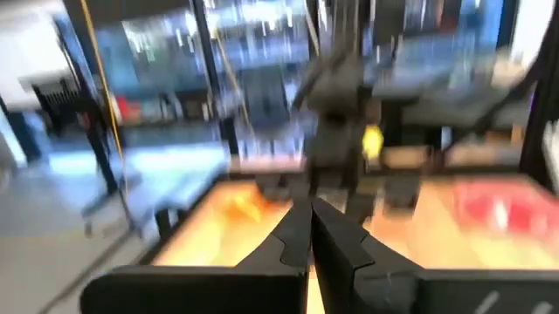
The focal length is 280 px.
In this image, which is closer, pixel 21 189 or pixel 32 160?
pixel 21 189

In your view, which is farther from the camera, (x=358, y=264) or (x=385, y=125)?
(x=385, y=125)

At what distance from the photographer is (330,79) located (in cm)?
30.6

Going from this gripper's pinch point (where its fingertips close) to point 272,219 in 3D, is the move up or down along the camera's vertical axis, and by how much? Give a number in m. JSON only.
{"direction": "down", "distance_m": 0.102}

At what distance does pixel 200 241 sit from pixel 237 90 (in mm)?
2991

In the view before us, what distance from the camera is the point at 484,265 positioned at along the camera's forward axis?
40.1 cm

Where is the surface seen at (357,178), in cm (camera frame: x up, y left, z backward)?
(-2.0, -8.2, -30.7)

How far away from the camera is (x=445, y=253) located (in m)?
0.432

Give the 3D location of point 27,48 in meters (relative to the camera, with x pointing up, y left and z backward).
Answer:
(1.227, 2.797, -3.078)

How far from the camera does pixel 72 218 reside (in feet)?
8.538

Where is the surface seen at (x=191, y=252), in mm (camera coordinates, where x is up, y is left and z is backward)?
(-168, 164, -512)

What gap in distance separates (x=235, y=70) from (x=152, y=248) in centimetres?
303.7

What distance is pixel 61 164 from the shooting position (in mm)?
3780

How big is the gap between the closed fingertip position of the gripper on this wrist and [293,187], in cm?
22.4

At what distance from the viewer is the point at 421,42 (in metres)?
1.011

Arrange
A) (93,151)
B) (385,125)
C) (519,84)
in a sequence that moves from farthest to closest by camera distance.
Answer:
(93,151) → (385,125) → (519,84)

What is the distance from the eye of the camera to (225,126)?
2.343 m

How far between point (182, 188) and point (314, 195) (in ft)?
9.195

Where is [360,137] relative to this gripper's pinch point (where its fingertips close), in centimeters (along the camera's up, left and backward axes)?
(4.2, -6.9, -17.7)

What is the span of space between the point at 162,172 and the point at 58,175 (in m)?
1.606

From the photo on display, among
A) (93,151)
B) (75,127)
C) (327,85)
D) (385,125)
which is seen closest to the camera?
(327,85)

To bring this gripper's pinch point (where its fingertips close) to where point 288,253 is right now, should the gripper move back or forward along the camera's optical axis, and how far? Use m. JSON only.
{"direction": "back", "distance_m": 0.046}

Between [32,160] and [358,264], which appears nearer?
[358,264]

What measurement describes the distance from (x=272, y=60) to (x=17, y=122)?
340.9 centimetres

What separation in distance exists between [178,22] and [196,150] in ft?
4.866

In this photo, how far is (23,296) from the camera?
1.756 meters

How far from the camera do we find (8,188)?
351.8cm
